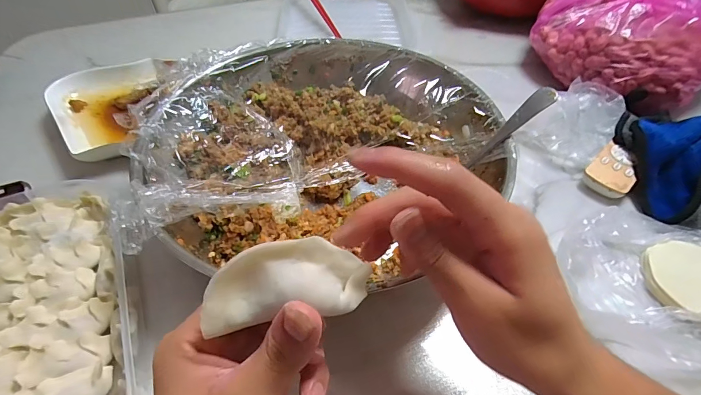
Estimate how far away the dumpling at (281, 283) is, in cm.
17.0
